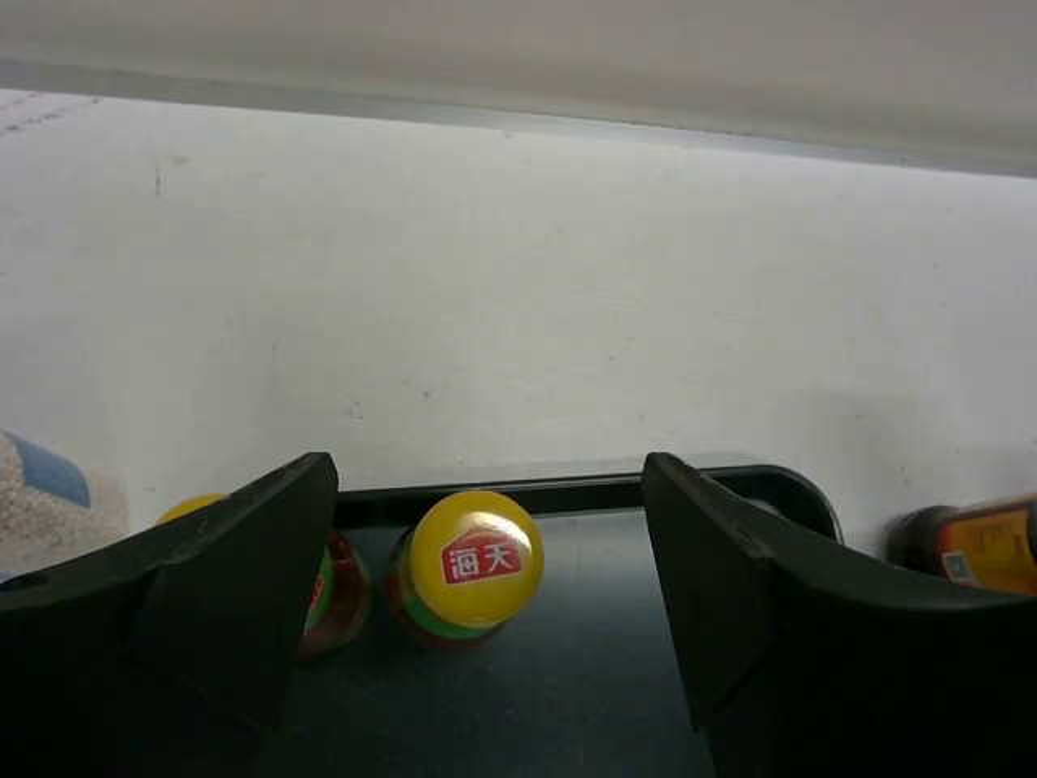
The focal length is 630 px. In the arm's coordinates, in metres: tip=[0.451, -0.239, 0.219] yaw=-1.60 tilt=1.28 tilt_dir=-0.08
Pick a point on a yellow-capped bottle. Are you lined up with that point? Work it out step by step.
Yellow-capped bottle: pixel (465, 568)
Going straight down, the gripper lands at: (479, 483)
Offset right in the picture ~ -0.003 m
Offset up in the picture ~ -0.021 m
Picture right, in the arm's axes = (cos(yaw), sin(yaw)) = (cos(-1.60), sin(-1.60)) = (-0.029, -1.000)
Picture up, in the arm's axes = (-sin(yaw), cos(yaw)) = (1.000, -0.029)
Move = offset right * picture right + offset up * picture up = -0.003 * (-0.029, -1.000) + (-0.021) * (1.000, -0.029) = (-0.021, 0.004) m
New position = tip + move = (0.451, -0.239) + (-0.021, 0.004) = (0.430, -0.235) m
Distance to move = sqrt((-0.021)**2 + 0.004**2) = 0.021 m
Lined up (within 0.02 m)? 0.021 >= 0.02, so no
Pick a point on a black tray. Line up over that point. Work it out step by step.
Black tray: pixel (574, 692)
Going straight down, the gripper lands at: (479, 483)
Offset right in the picture ~ 0.074 m
Offset up in the picture ~ -0.059 m
Picture right, in the arm's axes = (cos(yaw), sin(yaw)) = (cos(-1.60), sin(-1.60)) = (-0.029, -1.000)
Picture up, in the arm's axes = (-sin(yaw), cos(yaw)) = (1.000, -0.029)
Move = offset right * picture right + offset up * picture up = 0.074 * (-0.029, -1.000) + (-0.059) * (1.000, -0.029) = (-0.061, -0.072) m
New position = tip + move = (0.451, -0.239) + (-0.061, -0.072) = (0.390, -0.311) m
Distance to move = sqrt((-0.061)**2 + (-0.072)**2) = 0.094 m
Lined up before moving (within 0.02 m)? 0.094 >= 0.02, so no
